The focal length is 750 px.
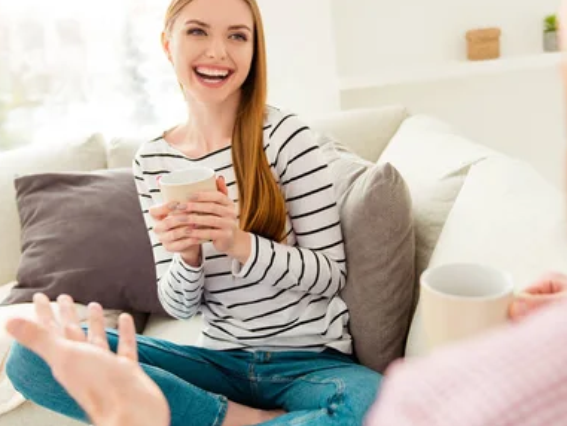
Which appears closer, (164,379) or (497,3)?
(164,379)

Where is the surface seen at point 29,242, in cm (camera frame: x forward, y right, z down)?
(232, -78, 9)

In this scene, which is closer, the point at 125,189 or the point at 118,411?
the point at 118,411

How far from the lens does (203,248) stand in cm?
164

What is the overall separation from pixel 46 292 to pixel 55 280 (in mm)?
42

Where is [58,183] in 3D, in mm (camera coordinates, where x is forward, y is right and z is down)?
(2385, -712, -92)

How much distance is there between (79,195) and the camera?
2334 millimetres

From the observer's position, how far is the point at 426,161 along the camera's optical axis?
1866 mm

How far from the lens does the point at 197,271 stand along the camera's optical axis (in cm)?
154

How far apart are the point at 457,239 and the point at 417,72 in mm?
1500

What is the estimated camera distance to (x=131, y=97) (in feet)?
10.2

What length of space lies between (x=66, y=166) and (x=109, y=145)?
0.16 meters

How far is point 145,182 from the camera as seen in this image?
1745 mm

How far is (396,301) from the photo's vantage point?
5.08ft

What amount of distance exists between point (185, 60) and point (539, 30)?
1.86 m

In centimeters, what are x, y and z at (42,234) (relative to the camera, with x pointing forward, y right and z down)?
(229, -73, 7)

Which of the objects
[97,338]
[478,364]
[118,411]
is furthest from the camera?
[97,338]

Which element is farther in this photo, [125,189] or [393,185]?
[125,189]

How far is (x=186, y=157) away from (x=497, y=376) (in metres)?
1.39

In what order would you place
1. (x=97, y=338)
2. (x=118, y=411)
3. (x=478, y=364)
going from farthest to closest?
(x=97, y=338) > (x=118, y=411) > (x=478, y=364)

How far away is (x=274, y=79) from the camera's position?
285 centimetres

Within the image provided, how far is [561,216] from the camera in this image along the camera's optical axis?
130 cm

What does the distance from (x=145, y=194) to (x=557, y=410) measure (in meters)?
1.49
